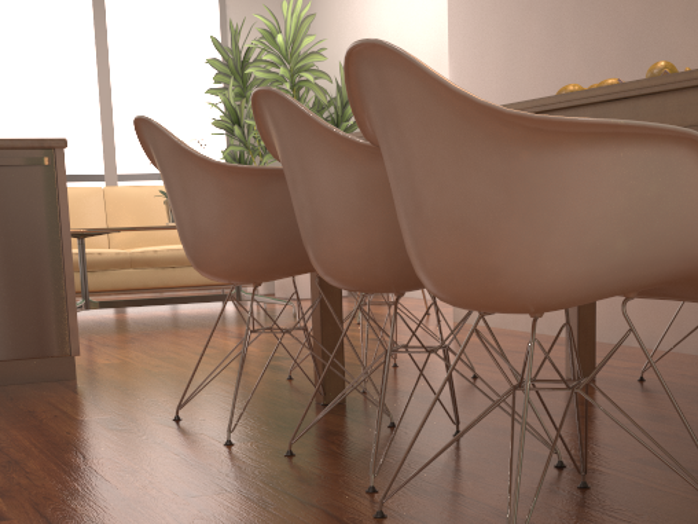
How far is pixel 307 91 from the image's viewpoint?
9.07 meters

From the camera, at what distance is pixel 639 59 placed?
5.09 metres

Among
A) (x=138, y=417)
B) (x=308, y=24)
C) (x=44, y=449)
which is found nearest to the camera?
(x=44, y=449)

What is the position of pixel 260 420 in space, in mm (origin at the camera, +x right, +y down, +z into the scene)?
(-262, 464, 3556)

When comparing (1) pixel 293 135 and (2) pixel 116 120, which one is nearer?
(1) pixel 293 135

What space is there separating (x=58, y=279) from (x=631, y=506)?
2833 millimetres

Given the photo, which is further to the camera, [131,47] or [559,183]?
[131,47]

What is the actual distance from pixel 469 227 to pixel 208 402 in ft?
6.99

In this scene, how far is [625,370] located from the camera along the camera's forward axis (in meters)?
4.39

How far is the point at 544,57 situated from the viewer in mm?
5734

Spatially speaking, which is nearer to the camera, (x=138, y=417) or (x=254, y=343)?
(x=138, y=417)

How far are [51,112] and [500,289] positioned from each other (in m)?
8.15

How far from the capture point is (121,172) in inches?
389

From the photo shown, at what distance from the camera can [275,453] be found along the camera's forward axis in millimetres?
3037

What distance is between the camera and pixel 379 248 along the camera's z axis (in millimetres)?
2622

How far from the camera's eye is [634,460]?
9.20 feet

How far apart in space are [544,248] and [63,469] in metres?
1.49

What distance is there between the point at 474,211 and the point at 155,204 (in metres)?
6.93

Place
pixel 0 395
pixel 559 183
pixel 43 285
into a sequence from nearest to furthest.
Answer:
pixel 559 183 < pixel 0 395 < pixel 43 285

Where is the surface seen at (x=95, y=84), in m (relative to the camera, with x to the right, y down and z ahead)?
(-1.97, -1.35, 9.80)

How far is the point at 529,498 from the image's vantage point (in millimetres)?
2450

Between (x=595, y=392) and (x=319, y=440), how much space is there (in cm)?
111

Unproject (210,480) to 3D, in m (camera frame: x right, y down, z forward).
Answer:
(-0.32, 0.50, 2.73)
